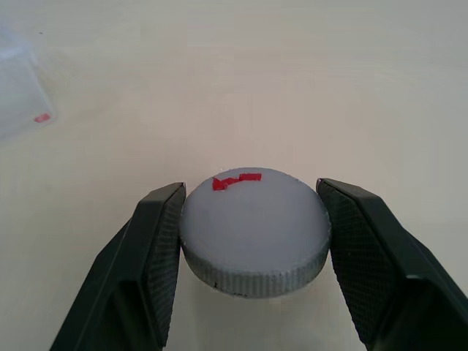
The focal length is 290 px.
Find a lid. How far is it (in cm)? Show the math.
Pixel: (254, 228)
Endpoints: (180, 232), (330, 232)
Size in pixels = 330 − 180 = 150 px
True size ≈ 4.3 cm
Distance = focal length × true size / size in pixels = 290 × 4.3 / 150 = 8.3 cm
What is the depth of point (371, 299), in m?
0.065
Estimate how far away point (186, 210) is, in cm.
9.0
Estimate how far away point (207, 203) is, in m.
0.090
